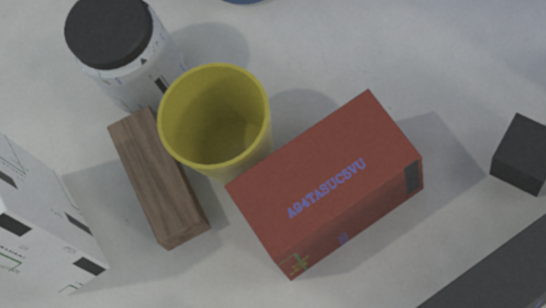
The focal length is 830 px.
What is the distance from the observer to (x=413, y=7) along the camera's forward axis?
26.75 inches

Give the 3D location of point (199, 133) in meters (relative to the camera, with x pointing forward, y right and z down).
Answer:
(0.652, -0.057, -0.016)

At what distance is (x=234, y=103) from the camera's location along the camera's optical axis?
64.5cm

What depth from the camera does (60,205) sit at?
2.051 feet

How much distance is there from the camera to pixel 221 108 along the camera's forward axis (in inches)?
25.61

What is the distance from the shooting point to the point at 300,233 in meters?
0.556

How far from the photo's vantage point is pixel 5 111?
71.7 cm

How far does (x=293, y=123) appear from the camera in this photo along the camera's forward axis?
665 millimetres

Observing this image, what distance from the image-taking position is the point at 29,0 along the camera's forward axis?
0.751 m

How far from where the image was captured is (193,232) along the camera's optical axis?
0.636 m

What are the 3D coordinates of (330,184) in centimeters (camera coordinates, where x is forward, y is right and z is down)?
(56.3, 3.9, 2.1)
